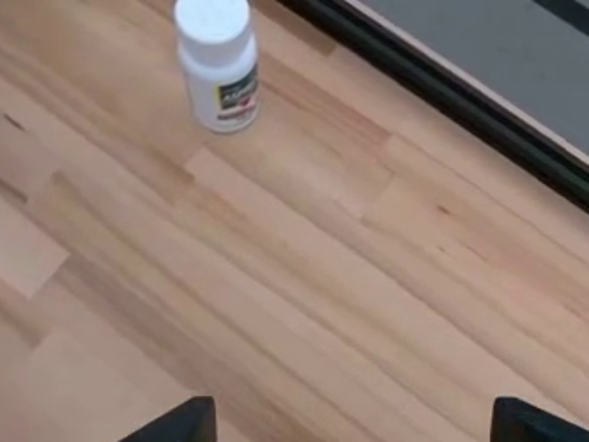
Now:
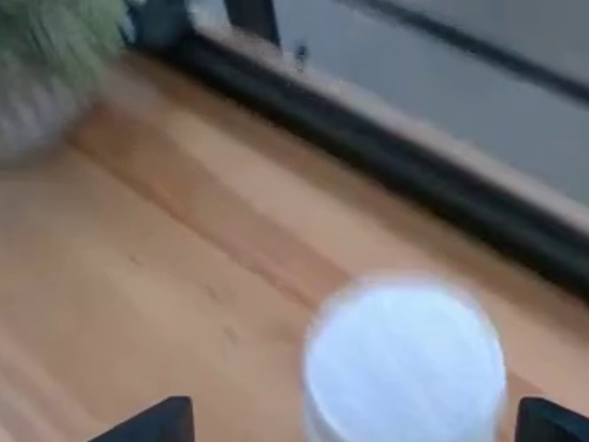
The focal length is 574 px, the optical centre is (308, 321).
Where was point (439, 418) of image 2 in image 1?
[222, 29]
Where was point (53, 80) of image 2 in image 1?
out of view
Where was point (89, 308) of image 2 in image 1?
[59, 28]
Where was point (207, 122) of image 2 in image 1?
out of view
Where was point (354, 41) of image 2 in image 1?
out of view
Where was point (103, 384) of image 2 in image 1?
[72, 68]
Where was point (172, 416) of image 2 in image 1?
on the gripper
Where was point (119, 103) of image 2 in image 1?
out of view
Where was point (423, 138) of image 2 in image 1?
out of view
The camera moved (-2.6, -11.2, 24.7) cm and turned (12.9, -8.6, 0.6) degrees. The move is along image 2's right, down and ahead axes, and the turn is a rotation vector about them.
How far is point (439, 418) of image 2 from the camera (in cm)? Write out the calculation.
Same point in image 1: (222, 29)
Lens distortion: small
Without the rotation = (222, 29) rotated by (-12.9, 8.6, -0.6) degrees = (310, 180)
Shift in y = 180 - 418 = -238 px
Pixels from centre = 180 - 321 = -141 px
Depth = (focal length · move down - pixels from centre · move ahead) / shift = (574 · (-11.2) - (-141) · 24.7) / (-238) = (-6428.8 - (-3482.7)) / (-238) = -2946.1 / (-238) = 12.4 cm
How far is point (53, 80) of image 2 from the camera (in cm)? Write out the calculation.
Same point in image 1: out of view, so can't triangulate
Depth by eye ≈ 25.2 cm
